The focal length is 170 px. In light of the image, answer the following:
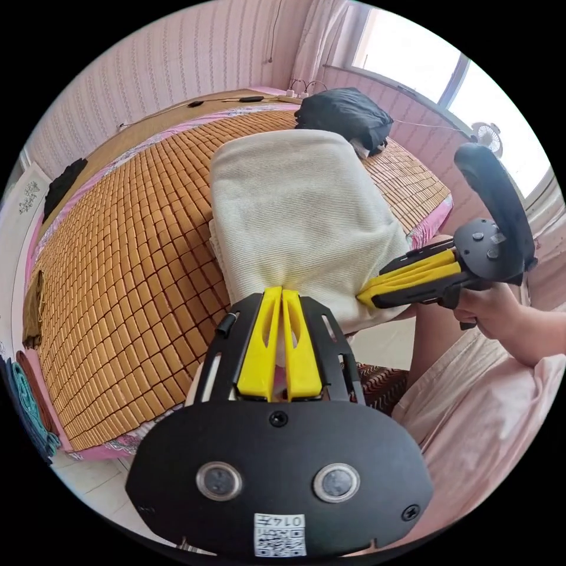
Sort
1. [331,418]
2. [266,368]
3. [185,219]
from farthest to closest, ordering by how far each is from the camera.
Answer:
[185,219] → [266,368] → [331,418]

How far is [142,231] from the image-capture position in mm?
249

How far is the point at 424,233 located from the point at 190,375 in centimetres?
60.4

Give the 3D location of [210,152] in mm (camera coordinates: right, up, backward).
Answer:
(-206, 379, -343)

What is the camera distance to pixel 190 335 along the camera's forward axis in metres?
0.21

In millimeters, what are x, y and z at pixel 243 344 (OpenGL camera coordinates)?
(-20, -27, -77)

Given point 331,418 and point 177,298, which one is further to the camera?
point 177,298

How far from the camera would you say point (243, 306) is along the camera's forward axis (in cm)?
10.0

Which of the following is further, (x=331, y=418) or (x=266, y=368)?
(x=266, y=368)

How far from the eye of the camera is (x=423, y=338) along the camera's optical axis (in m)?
0.24

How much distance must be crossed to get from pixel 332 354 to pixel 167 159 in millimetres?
619

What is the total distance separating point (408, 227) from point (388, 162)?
1.111 ft

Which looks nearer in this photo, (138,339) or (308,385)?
(308,385)

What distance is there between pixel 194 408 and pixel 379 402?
378mm

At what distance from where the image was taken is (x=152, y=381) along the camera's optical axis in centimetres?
17.4

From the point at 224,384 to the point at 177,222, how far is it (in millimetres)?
318

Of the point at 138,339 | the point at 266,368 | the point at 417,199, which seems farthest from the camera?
the point at 417,199

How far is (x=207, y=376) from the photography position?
0.06 metres

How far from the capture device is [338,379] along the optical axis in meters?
0.06

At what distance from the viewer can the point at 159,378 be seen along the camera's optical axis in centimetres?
17.8

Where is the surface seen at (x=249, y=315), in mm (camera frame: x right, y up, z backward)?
(-20, -15, -95)

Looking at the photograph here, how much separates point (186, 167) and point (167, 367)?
1.504ft

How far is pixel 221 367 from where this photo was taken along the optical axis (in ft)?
0.22
